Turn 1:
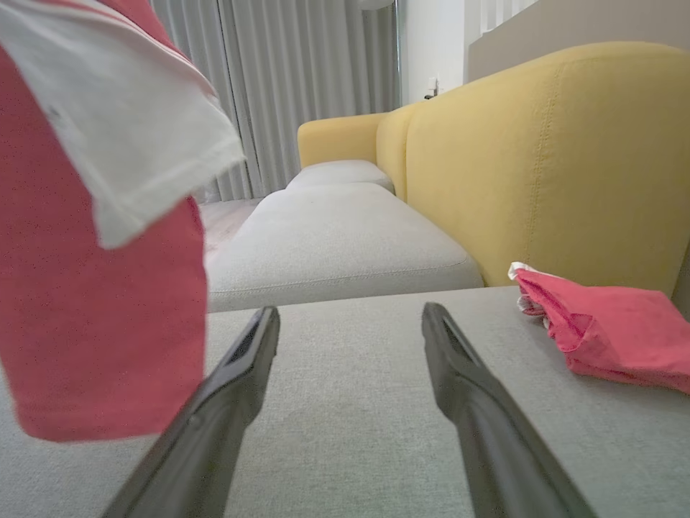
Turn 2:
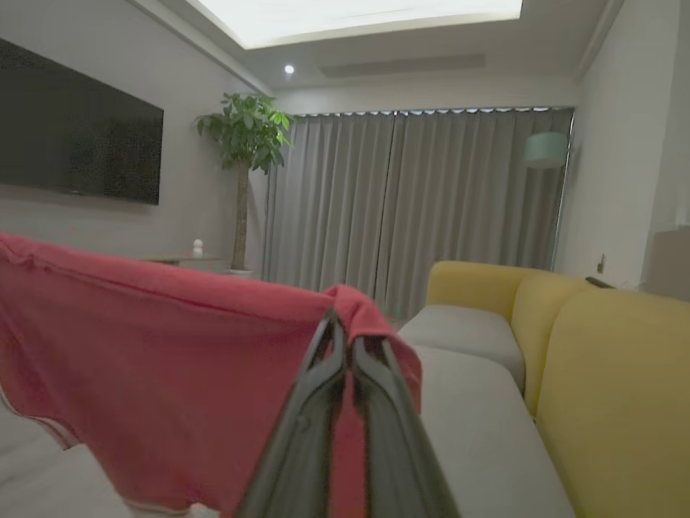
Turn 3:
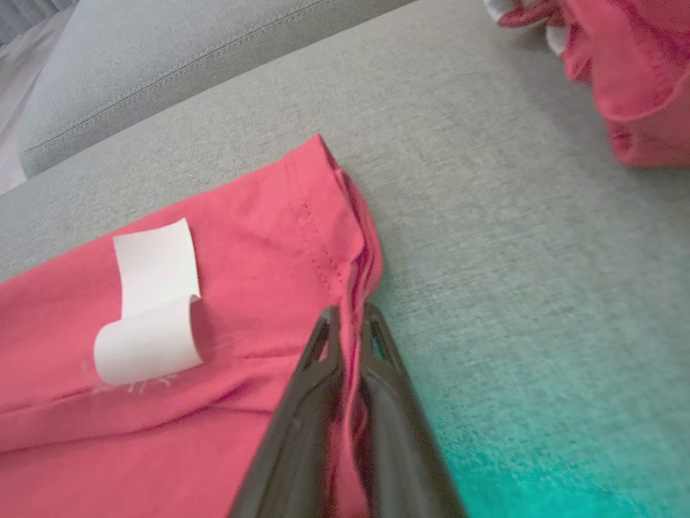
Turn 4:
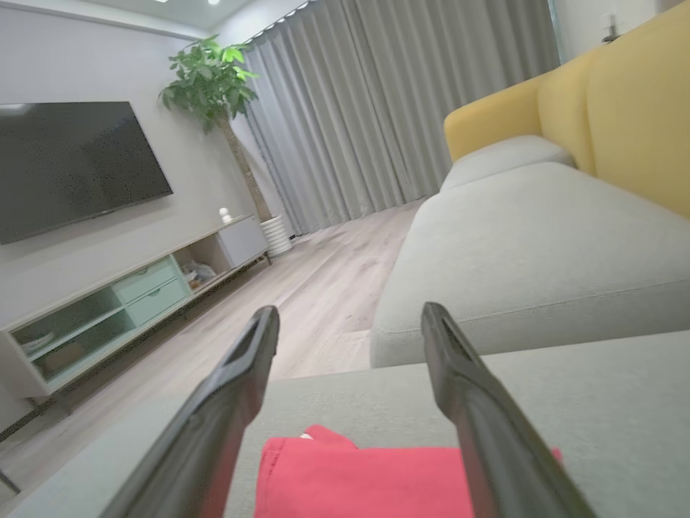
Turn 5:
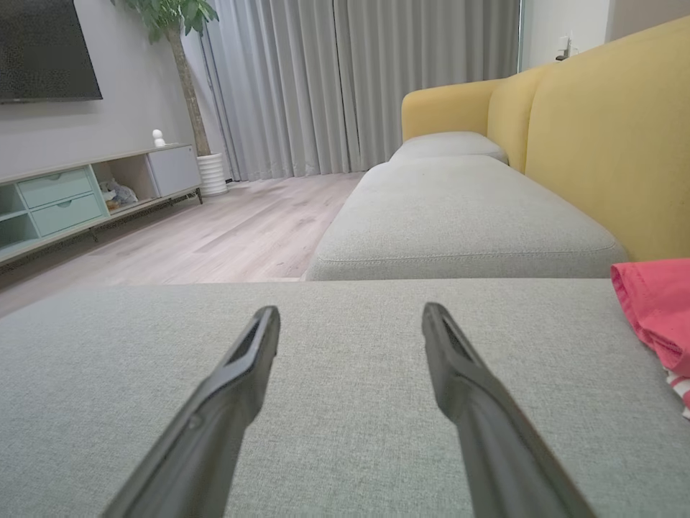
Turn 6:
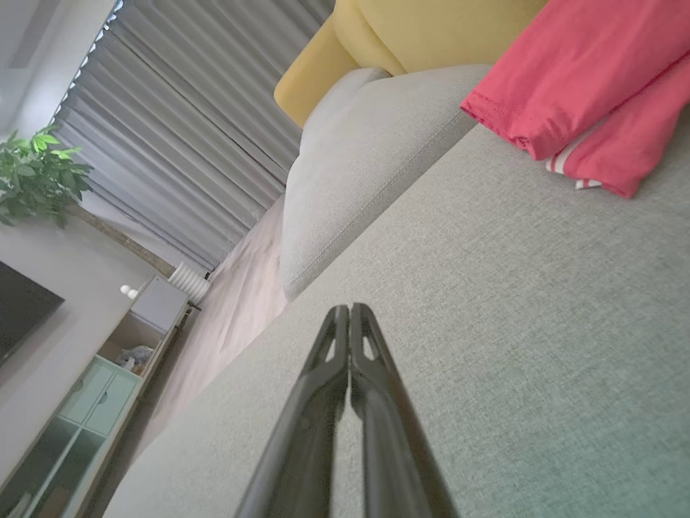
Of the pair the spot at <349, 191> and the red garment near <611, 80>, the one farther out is the spot at <349, 191>.
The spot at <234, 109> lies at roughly 339.8 centimetres from the camera.
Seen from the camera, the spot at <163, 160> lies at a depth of 354.8 centimetres.
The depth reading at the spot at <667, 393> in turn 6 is 11.3 centimetres.
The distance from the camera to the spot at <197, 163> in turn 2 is 310.1 centimetres.
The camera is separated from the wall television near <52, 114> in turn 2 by 196.5 centimetres.
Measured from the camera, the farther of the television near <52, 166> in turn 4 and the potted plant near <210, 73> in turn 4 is the potted plant.
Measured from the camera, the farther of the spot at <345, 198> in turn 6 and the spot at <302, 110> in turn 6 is the spot at <302, 110> in turn 6.
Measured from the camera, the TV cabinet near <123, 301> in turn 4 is 200.1 centimetres away.
